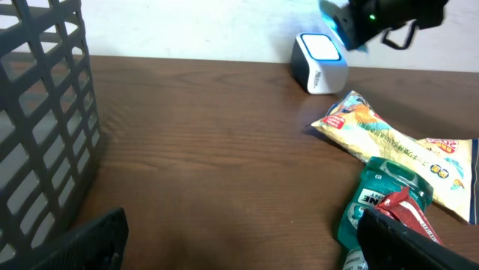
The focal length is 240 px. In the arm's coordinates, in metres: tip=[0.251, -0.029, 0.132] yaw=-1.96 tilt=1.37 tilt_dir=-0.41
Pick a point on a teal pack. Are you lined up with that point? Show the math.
Teal pack: at (386, 176)
Going straight down, the gripper lands: below the picture
Gap right in the picture ≈ 0.182 m
Gap up in the picture ≈ 0.137 m
Picture right, in the arm's axes = (cos(yaw), sin(yaw)) = (cos(-1.96), sin(-1.96)) = (-0.379, -0.925)
Picture up, in the arm's axes = (-sin(yaw), cos(yaw)) = (0.925, -0.379)
Move = gap right × picture right + gap up × picture up = 0.182 × (-0.379, -0.925) + 0.137 × (0.925, -0.379) = (0.058, -0.220) m
Target = tip + move = (0.251, -0.029) + (0.058, -0.220) = (0.309, -0.249) m
Distance to move = √(0.058² + (-0.220)²) = 0.228 m
Lined up (within 0.02 m)? 0.228 ≥ 0.02, so no
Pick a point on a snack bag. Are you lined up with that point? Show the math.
Snack bag: at (441, 160)
Going straight down, the gripper lands: below the picture
Gap right in the picture ≈ 0.259 m
Gap up in the picture ≈ 0.161 m
Picture right, in the arm's axes = (cos(yaw), sin(yaw)) = (cos(-1.96), sin(-1.96)) = (-0.379, -0.925)
Picture up, in the arm's axes = (-sin(yaw), cos(yaw)) = (0.925, -0.379)
Move = gap right × picture right + gap up × picture up = 0.259 × (-0.379, -0.925) + 0.161 × (0.925, -0.379) = (0.051, -0.301) m
Target = tip + move = (0.251, -0.029) + (0.051, -0.301) = (0.302, -0.330) m
Distance to move = √(0.051² + (-0.301)²) = 0.305 m
Lined up (within 0.02 m)? 0.305 ≥ 0.02, so no
